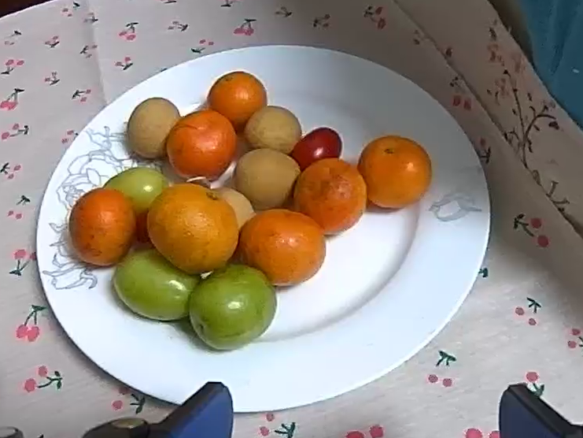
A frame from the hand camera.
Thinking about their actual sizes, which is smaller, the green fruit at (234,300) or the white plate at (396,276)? The green fruit
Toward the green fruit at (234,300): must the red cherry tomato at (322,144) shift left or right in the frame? Left
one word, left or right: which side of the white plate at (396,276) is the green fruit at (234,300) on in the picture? Left
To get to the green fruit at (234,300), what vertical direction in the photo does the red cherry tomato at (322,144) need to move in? Down
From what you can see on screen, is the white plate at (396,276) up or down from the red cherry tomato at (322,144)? Down
